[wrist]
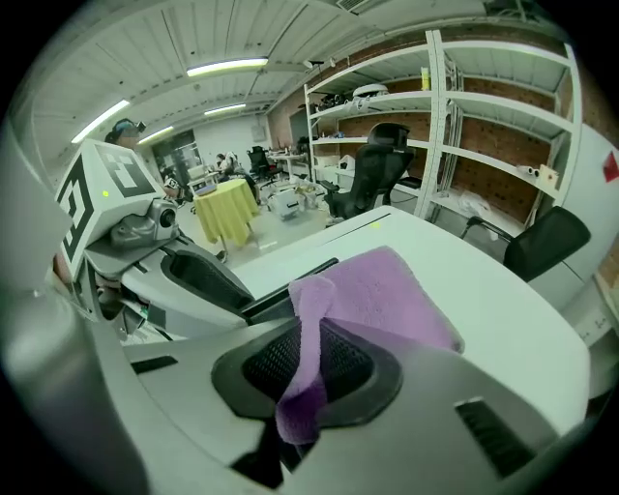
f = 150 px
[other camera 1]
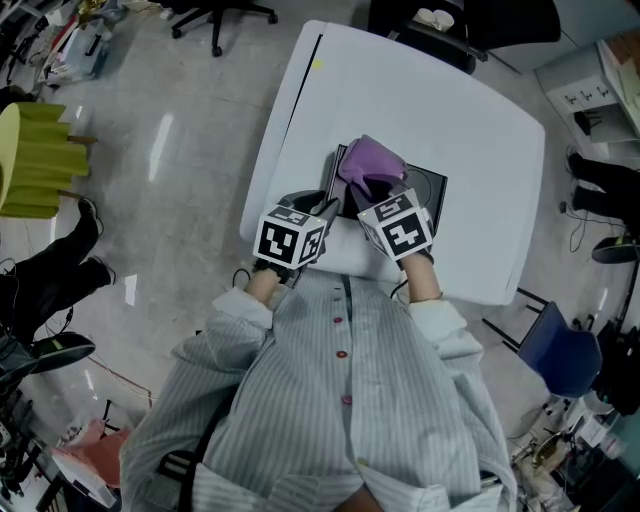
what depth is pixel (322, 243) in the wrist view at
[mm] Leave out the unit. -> 331
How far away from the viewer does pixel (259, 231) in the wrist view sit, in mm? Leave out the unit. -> 2071
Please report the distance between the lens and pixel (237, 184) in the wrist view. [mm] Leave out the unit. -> 1381
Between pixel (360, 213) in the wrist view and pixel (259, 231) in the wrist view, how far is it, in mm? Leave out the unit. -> 1472
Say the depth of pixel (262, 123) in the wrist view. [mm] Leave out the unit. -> 4495
